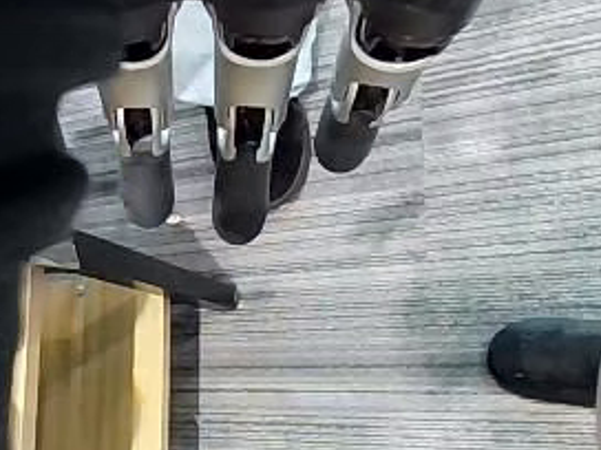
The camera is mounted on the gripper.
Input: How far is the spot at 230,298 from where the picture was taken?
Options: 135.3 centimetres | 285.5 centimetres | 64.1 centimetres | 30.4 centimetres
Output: 64.1 centimetres
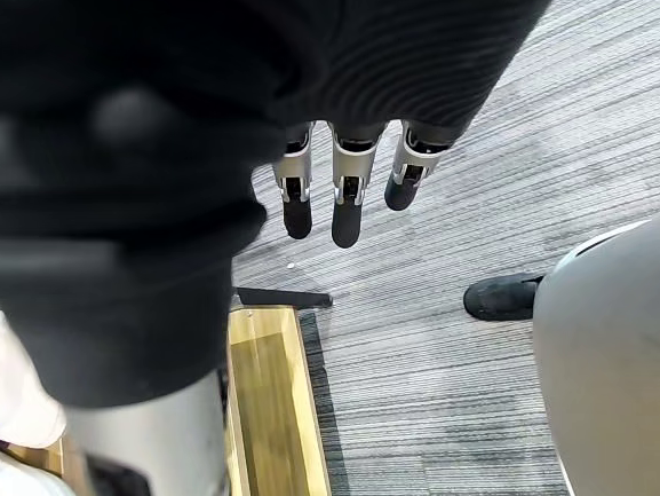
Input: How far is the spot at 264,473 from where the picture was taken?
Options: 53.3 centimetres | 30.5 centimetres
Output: 53.3 centimetres
